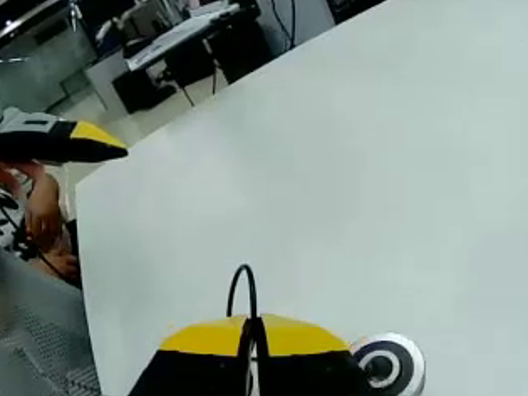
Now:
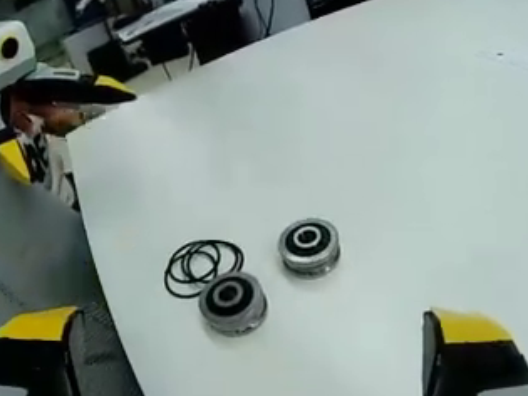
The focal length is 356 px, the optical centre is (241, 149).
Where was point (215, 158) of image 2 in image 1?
[238, 214]
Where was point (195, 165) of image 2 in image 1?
[214, 224]
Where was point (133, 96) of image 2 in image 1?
[118, 147]
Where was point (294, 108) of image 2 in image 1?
[333, 136]
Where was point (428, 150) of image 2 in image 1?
[514, 183]
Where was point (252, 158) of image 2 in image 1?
[285, 213]
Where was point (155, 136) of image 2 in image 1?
[167, 184]
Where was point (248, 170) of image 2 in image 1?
[281, 232]
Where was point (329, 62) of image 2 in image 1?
[367, 71]
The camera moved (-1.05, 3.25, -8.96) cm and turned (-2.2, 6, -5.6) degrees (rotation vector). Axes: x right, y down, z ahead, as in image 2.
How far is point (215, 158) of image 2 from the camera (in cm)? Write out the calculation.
In image 1: (238, 214)
Lens distortion: small
Corrected for the turn = (238, 214) rotated by (2.2, -6, 5.6) degrees = (195, 198)
Shift in y = 198 - 158 = 40 px
Pixels from centre = 198 - 149 = 49 px
Depth = (focal length * move down - pixels from centre * move ahead) / shift = (356 * 3.25 - 49 * (-8.96)) / 40 = (1157 - (-439.04)) / 40 = 1596.04 / 40 = 39.9 cm
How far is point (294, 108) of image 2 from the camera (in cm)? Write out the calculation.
In image 1: (333, 136)
Lens distortion: small
Corrected for the turn = (333, 136) rotated by (2.2, -6, 5.6) degrees = (296, 130)
Shift in y = 130 - 108 = 22 px
Pixels from centre = 130 - 149 = -19 px
Depth = (focal length * move down - pixels from centre * move ahead) / shift = (356 * 3.25 - (-19) * (-8.96)) / 22 = (1157 - 170.24) / 22 = 986.76 / 22 = 44.9 cm
